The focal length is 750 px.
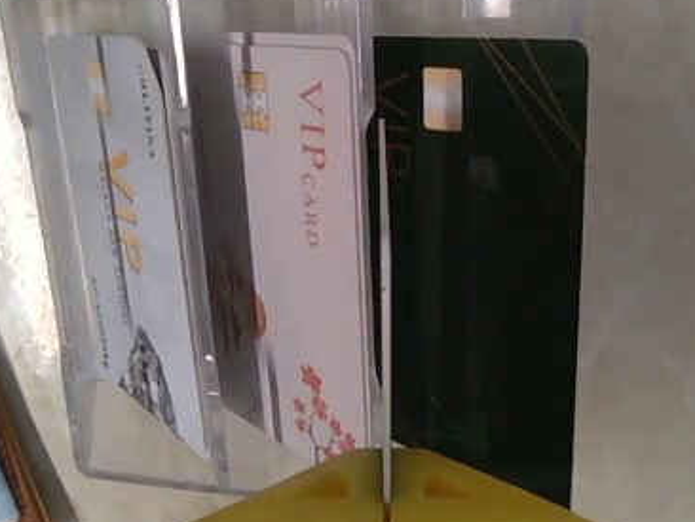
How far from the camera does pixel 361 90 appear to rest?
12.0 cm

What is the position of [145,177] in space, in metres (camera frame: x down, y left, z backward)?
(-0.017, 0.040, -0.148)

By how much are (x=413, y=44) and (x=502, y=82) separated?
19mm

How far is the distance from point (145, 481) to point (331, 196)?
125mm

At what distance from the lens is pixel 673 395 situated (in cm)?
20.0

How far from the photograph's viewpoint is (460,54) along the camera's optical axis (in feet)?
0.404

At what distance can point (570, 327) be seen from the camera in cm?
12.3

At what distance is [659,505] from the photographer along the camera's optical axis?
0.212 metres

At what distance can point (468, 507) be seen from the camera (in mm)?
76

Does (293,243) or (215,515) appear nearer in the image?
(215,515)

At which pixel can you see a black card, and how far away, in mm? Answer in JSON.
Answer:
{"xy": [490, 295], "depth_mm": 133}

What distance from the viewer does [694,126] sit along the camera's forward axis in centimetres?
17.5

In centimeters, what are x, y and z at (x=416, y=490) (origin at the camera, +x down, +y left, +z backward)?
(2.4, -0.7, -8.1)

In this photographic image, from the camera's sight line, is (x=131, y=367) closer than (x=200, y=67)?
No

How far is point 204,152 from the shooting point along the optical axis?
158mm

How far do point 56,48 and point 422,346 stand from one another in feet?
0.348
